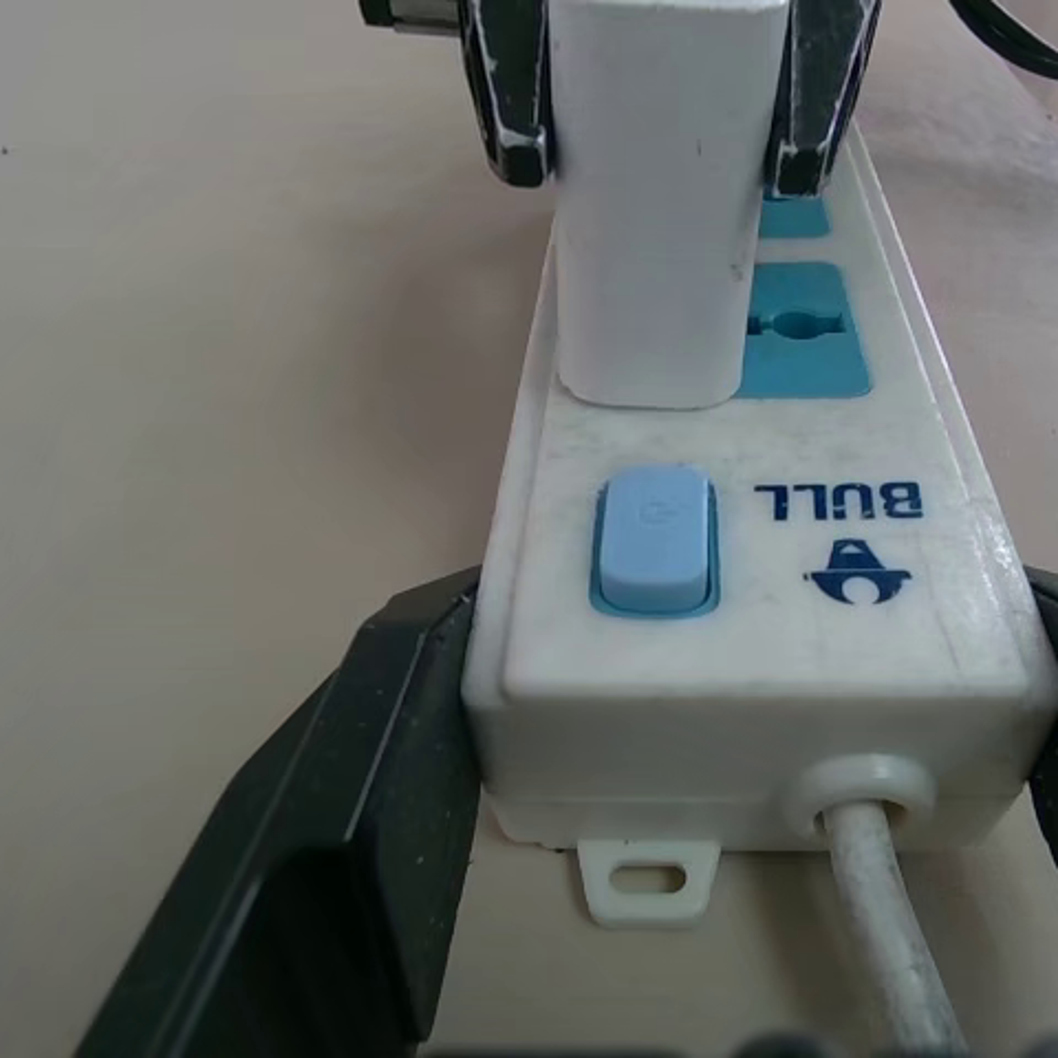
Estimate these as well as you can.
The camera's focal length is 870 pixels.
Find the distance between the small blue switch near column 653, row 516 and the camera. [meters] Around 0.090 m.
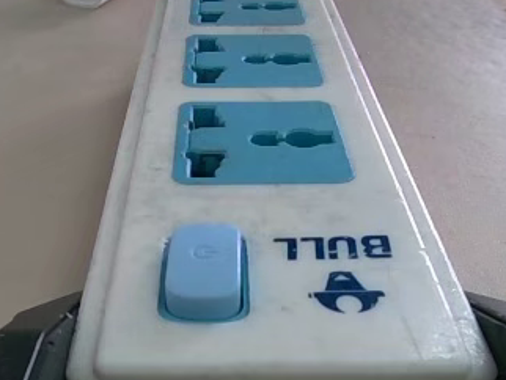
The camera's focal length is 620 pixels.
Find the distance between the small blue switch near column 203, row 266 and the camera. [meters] Around 0.088 m.
